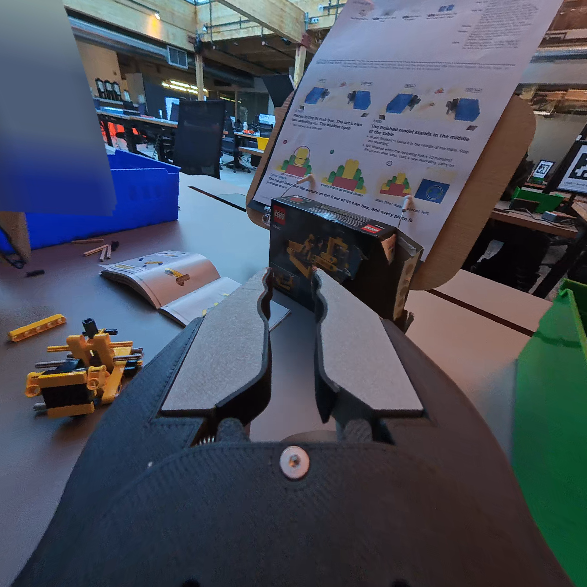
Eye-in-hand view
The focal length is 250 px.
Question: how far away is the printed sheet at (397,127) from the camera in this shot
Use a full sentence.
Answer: The camera's distance to the printed sheet at (397,127) comes out to 0.318 m.

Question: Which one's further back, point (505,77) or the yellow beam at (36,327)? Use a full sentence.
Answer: Of point (505,77) and the yellow beam at (36,327), the more distant from the viewpoint is point (505,77).

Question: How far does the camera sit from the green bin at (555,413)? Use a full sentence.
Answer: The camera sees the green bin at (555,413) at a depth of 0.159 m.

